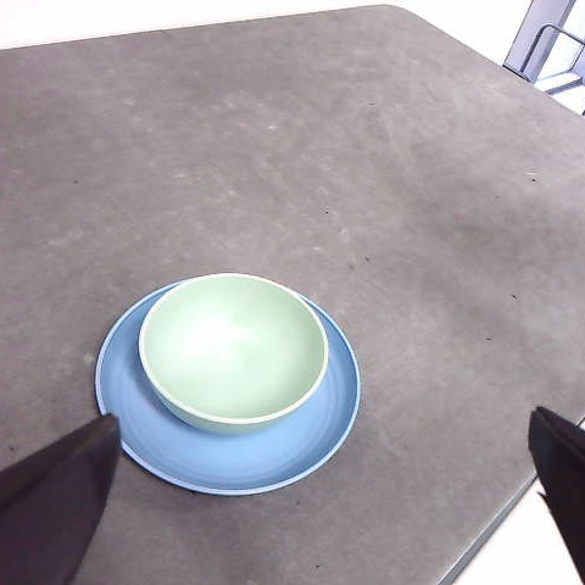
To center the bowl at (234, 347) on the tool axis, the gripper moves 8.1 cm to the left and 13.9 cm down.
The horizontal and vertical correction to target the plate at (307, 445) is 1.6 cm to the left and 18.3 cm down.
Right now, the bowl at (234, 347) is 36.0 cm from the gripper tips.
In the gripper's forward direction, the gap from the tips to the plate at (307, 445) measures 24.7 cm.
